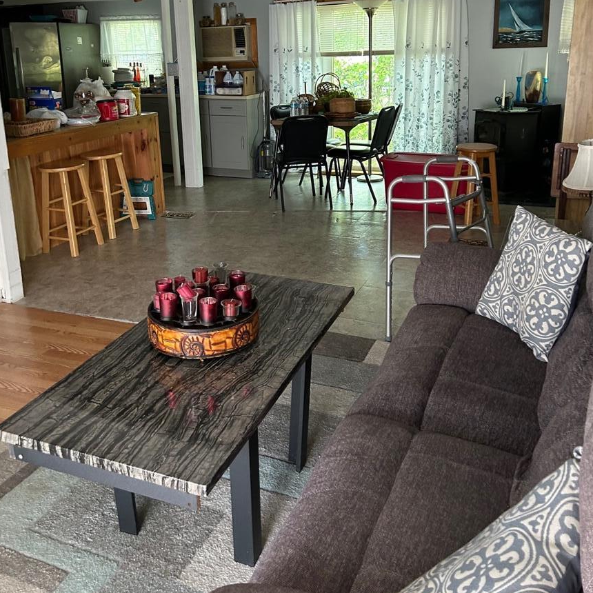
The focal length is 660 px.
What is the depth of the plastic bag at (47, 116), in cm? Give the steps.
Edge pixels: (27, 112), (67, 121)
True size ≈ 31.3 cm
Size in the image = sqrt((67 - 27)^2 + (121 - 112)^2) = 41 px
Depth = focal length * true size / size in the image = 660 * 31.3 / 41 = 503.9 cm
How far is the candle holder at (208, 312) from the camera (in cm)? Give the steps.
Edge pixels: (208, 296), (208, 325)
True size ≈ 9.5 cm
Size in the image = 325 - 296 = 29 px
Depth = focal length * true size / size in the image = 660 * 9.5 / 29 = 216.2 cm
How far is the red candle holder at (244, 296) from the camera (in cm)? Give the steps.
Edge pixels: (239, 284), (249, 310)
True size ≈ 10.1 cm
Size in the image = sqrt((249 - 239)^2 + (310 - 284)^2) = 28 px
Depth = focal length * true size / size in the image = 660 * 10.1 / 28 = 238.1 cm
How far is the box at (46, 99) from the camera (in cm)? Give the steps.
Edge pixels: (26, 98), (62, 97)
True size ≈ 31.1 cm
Size in the image = sqrt((62 - 26)^2 + (98 - 97)^2) = 36 px
Depth = focal length * true size / size in the image = 660 * 31.1 / 36 = 570.2 cm
